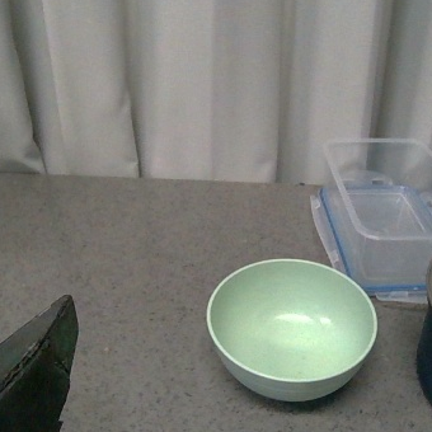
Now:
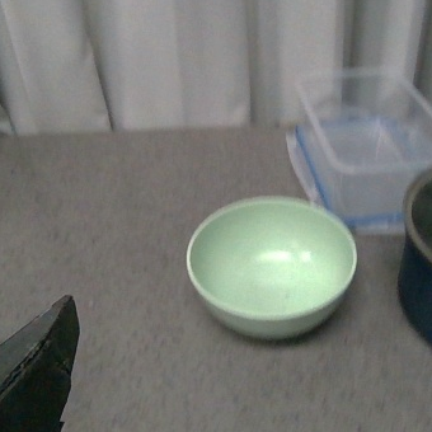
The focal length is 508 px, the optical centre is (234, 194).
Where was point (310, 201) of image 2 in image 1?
[332, 264]
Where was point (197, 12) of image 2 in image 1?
[233, 72]
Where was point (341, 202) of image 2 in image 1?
[362, 268]
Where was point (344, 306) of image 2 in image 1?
[361, 376]
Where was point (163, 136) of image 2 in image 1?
[189, 187]
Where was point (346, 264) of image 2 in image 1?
[366, 333]
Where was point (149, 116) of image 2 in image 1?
[177, 167]
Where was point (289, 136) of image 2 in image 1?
[313, 198]
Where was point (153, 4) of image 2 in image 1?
[192, 62]
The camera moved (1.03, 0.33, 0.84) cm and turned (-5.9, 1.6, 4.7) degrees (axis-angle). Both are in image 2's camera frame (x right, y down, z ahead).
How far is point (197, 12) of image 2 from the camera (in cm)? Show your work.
Match in image 1: (233, 72)
Lens distortion: small
Without the rotation = (233, 72) rotated by (5.9, -1.6, -4.7) degrees = (206, 16)
Shift in x = 206 − 197 = 9 px, too small to triangulate
Estimated depth ≈ 59.3 cm
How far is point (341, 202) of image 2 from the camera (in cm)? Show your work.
Match in image 1: (362, 268)
Lens distortion: small
Without the rotation = (362, 268) rotated by (5.9, -1.6, -4.7) degrees = (349, 205)
Shift in x = 349 − 341 = 8 px, too small to triangulate
Estimated depth ≈ 48.3 cm
